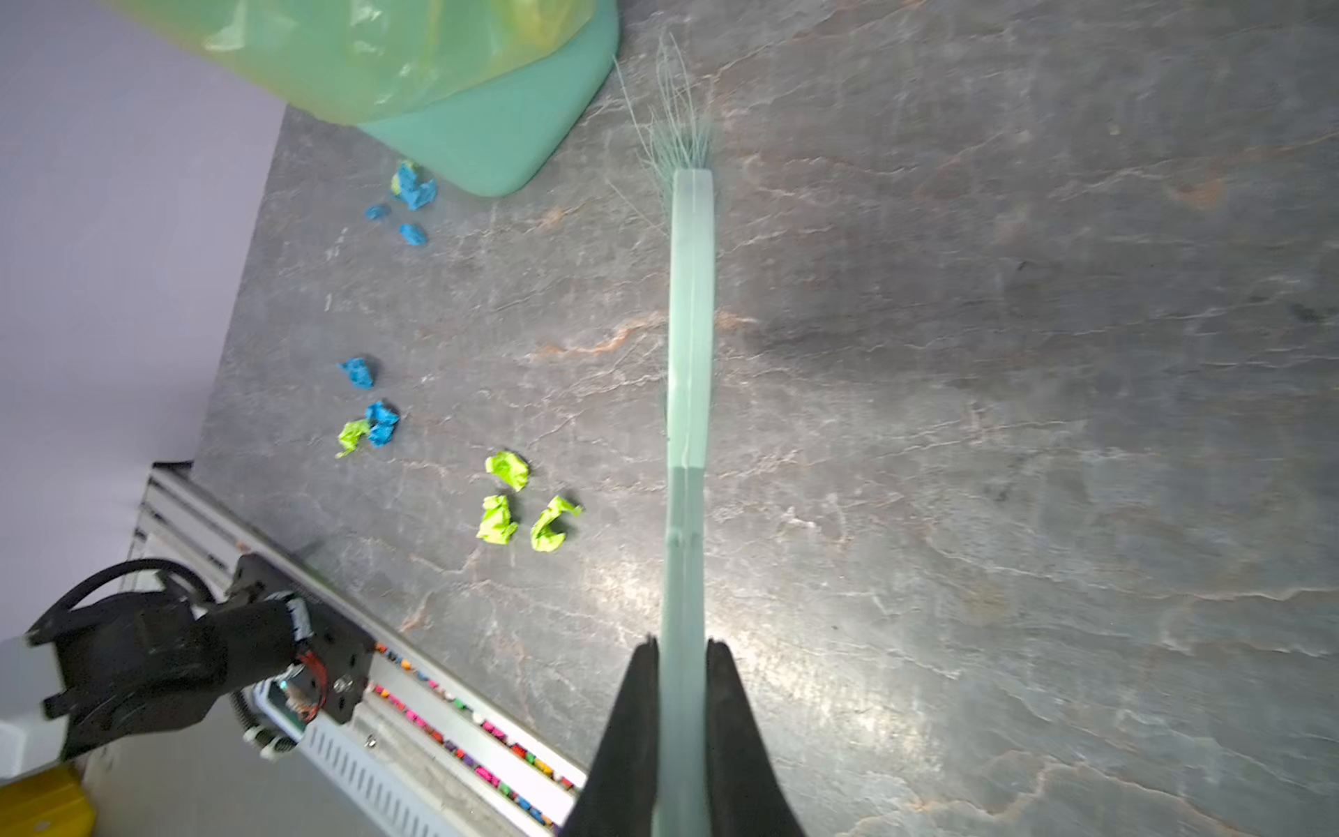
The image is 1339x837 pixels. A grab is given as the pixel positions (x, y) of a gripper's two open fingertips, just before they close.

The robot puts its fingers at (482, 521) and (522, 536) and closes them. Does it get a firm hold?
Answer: Yes

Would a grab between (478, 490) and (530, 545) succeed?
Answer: Yes

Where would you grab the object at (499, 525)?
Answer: [[481, 513], [525, 525]]

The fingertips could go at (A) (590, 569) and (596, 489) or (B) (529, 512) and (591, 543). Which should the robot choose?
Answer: B

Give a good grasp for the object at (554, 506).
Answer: [[536, 515], [583, 531]]

